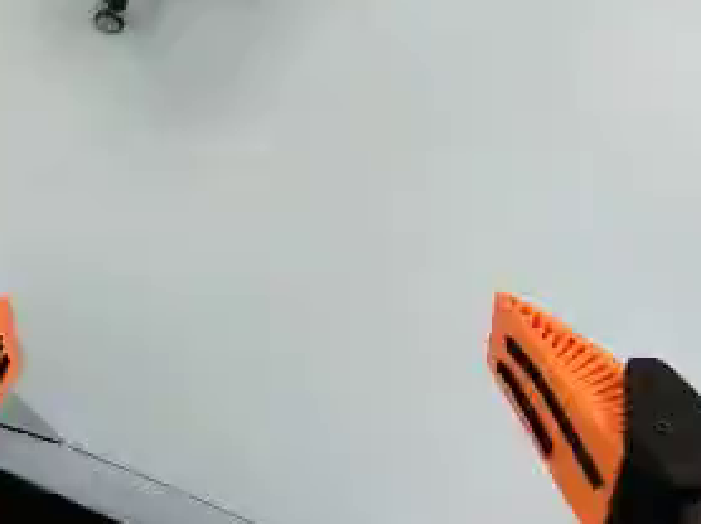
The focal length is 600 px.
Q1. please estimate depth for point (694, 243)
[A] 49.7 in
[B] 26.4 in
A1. [A]

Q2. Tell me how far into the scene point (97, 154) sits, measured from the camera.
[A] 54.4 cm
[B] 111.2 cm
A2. [B]

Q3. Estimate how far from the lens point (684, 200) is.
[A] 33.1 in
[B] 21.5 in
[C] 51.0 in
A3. [C]

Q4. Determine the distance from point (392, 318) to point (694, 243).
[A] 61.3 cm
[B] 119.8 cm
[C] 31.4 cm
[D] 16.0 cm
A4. [A]

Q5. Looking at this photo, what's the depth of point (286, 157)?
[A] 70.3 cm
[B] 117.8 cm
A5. [B]

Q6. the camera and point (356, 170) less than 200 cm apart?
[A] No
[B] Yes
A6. [B]

